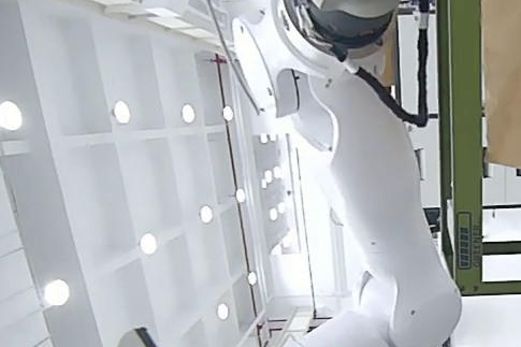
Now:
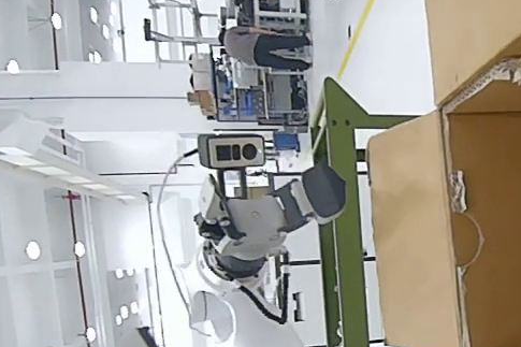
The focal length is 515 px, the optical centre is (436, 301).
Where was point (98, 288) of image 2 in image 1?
[245, 152]
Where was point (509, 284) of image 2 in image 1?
out of view
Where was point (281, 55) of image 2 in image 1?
out of view
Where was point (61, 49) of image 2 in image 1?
out of view
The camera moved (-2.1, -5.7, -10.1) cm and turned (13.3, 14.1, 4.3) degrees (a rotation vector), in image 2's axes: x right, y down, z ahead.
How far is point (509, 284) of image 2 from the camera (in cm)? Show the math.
In image 1: out of view, so can't triangulate
Depth by eye ≈ 47.7 cm
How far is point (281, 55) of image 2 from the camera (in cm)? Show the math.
In image 1: out of view, so can't triangulate
Depth by eye ≈ 475.6 cm
